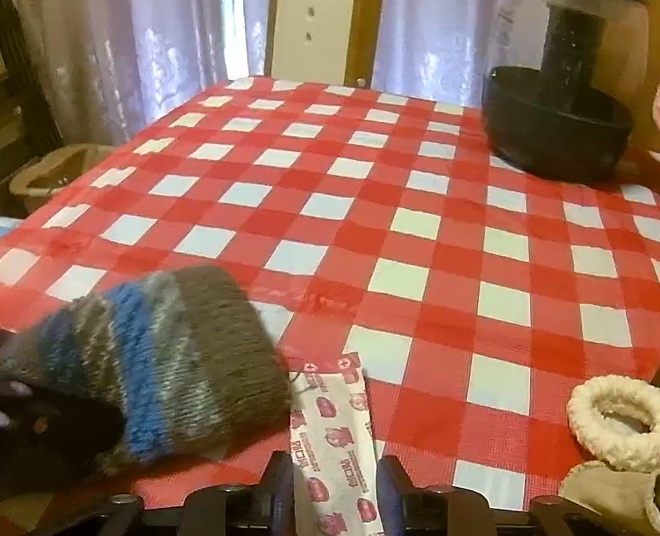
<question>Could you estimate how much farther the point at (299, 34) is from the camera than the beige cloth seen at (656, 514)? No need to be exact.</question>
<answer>about 82 cm</answer>
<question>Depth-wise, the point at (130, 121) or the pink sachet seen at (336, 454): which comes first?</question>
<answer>the pink sachet seen at (336, 454)</answer>
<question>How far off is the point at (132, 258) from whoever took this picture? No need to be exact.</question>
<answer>about 26 cm</answer>
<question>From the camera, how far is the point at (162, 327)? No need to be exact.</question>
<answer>about 17 cm</answer>
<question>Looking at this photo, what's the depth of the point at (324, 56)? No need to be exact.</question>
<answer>about 87 cm</answer>
